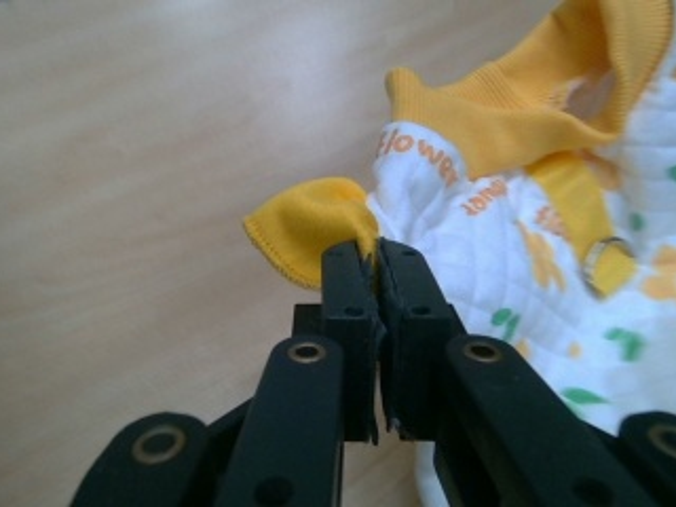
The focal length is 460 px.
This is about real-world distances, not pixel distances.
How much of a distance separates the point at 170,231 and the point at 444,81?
171 millimetres

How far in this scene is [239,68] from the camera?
0.260 m

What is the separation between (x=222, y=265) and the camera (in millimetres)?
186

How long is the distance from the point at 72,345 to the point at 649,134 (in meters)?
0.221

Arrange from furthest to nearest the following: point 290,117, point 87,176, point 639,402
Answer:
point 290,117 > point 87,176 > point 639,402

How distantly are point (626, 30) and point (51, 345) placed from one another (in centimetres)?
22.2

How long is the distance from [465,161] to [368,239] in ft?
0.168

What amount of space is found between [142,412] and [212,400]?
0.023 m

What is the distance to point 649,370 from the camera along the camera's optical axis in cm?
15.1

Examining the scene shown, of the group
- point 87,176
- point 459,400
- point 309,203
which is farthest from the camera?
point 87,176

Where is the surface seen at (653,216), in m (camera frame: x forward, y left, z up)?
(0.177, -0.119, 0.014)

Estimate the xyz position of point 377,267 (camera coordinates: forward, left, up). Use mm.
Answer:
(99, -8, -3)

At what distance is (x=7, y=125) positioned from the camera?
22.7 cm

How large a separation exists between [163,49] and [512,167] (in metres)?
0.218

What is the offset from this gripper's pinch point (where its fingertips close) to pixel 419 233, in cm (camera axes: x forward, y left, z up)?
(0.7, -1.6, 1.3)

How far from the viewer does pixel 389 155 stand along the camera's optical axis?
122 mm

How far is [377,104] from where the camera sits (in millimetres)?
247

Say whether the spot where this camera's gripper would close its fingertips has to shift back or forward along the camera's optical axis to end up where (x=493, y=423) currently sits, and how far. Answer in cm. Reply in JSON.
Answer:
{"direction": "back", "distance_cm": 5.8}

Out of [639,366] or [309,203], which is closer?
[309,203]

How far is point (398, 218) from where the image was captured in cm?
11.3

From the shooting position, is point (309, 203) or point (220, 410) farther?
point (220, 410)

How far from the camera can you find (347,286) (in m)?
0.085

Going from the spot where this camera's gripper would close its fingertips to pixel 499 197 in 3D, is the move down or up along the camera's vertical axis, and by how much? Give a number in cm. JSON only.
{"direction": "up", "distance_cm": 2.5}

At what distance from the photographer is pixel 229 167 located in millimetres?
217

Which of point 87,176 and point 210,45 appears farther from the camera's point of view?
point 210,45

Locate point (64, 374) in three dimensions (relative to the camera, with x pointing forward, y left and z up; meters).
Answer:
(0.158, 0.097, -0.043)

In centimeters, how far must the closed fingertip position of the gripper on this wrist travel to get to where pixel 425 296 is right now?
3.4
